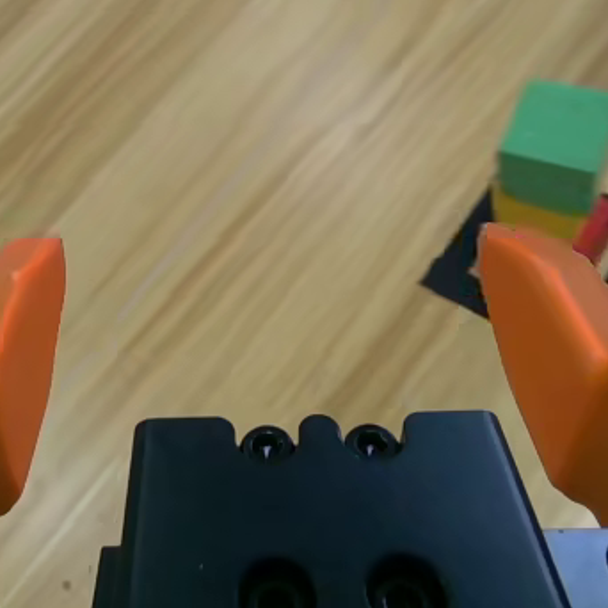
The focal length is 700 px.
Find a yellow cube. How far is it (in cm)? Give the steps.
Pixel: (509, 210)
Edge pixels: (490, 199), (576, 233)
Apparent size = sqrt((576 - 490)^2 + (233 - 199)^2) = 92 px
Real size ≈ 4.1 cm
Depth = focal length * real size / apparent size = 700 * 4.1 / 92 = 31.2 cm
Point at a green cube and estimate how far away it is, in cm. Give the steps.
Pixel: (557, 146)
Edge pixels: (541, 206), (572, 85)
Apparent size = sqrt((572 - 541)^2 + (206 - 85)^2) = 125 px
Real size ≈ 5.4 cm
Depth = focal length * real size / apparent size = 700 * 5.4 / 125 = 30.2 cm
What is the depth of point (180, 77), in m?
0.570
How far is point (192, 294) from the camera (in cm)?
46.1
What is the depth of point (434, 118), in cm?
46.5
